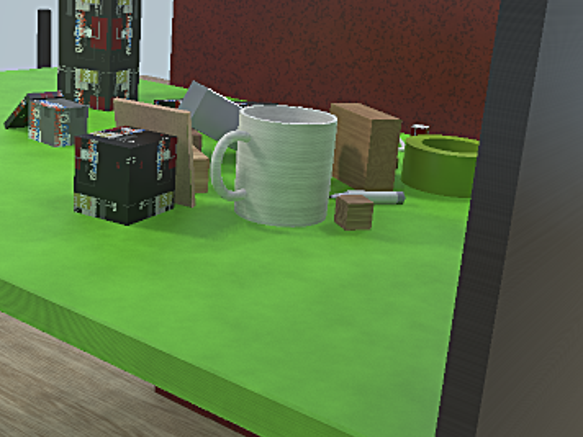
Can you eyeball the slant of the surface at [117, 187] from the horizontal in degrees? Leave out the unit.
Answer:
90
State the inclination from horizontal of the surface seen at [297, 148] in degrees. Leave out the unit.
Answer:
90
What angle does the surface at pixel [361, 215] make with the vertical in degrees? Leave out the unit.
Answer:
0
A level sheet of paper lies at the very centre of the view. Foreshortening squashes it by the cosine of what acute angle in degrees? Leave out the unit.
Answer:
72
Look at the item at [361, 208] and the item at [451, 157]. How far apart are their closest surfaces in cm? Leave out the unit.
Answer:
15.7
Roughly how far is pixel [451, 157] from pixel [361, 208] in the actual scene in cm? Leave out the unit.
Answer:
18.9
